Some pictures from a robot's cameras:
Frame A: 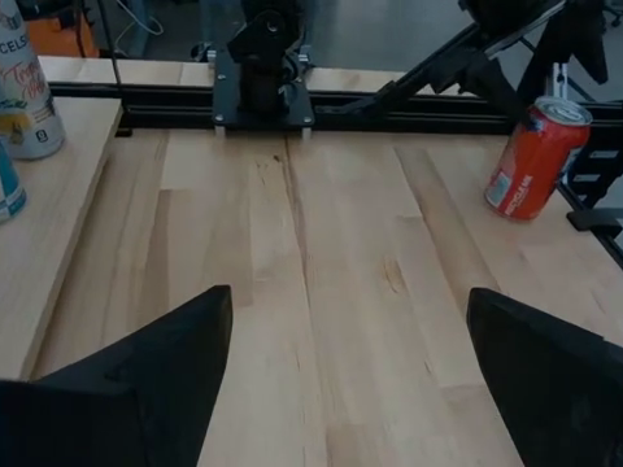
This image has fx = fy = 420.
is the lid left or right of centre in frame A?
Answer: right
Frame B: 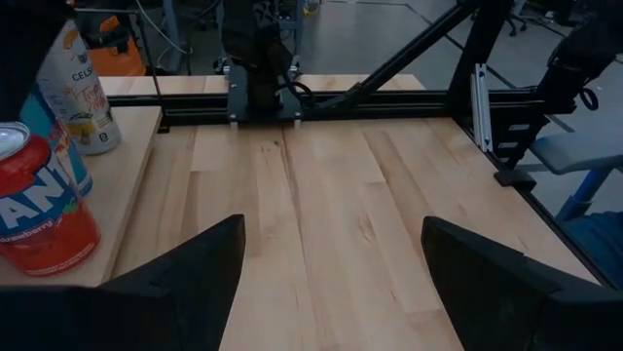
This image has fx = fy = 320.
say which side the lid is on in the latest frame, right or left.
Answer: left
